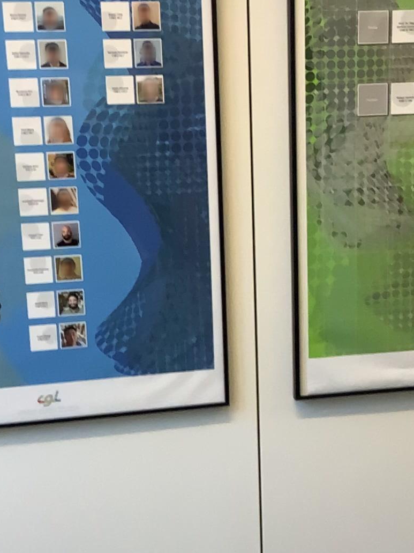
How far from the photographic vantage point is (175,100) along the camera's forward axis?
6.52ft

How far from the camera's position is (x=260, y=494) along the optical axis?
227 cm

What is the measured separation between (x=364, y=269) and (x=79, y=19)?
0.91 metres

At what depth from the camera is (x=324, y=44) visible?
6.54 ft

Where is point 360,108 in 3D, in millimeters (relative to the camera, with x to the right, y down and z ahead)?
(370, -405, 2038)

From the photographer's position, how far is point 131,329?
2.10m

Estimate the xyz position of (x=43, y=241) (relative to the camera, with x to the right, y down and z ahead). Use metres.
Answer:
(-0.38, -0.08, 2.02)

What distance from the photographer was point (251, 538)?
2299mm

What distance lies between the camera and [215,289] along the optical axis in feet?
6.89

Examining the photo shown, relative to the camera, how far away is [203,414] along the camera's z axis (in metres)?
2.21

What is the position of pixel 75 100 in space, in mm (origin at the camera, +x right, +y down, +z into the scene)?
(-300, -401, 1953)

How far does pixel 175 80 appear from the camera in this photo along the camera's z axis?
198 cm

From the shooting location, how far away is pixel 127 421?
218cm
